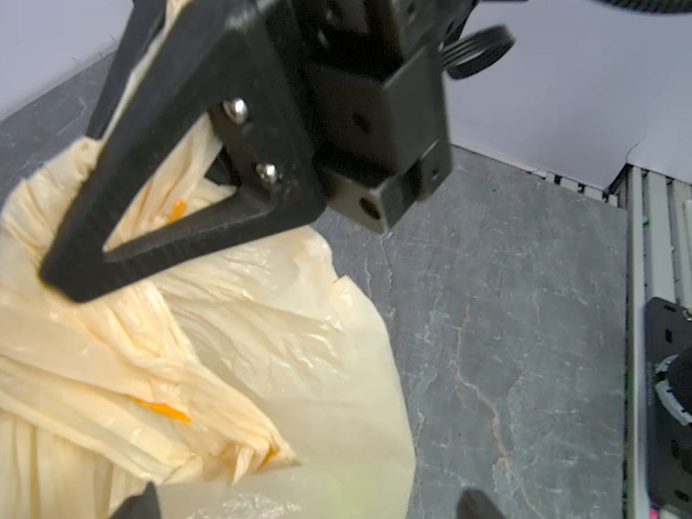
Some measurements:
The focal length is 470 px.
[INFO] range to the spot at (x=172, y=212): 129 millimeters.
[INFO] sensor-to-spot at (x=541, y=81) distance: 620 millimeters.
[INFO] the spot at (x=22, y=367) camera distance: 109 millimeters.
[INFO] nearest to cam (the spot at (x=645, y=118)|the spot at (x=227, y=235)): The spot at (x=227, y=235).
[INFO] the spot at (x=340, y=183) distance to camera: 136 millimeters.
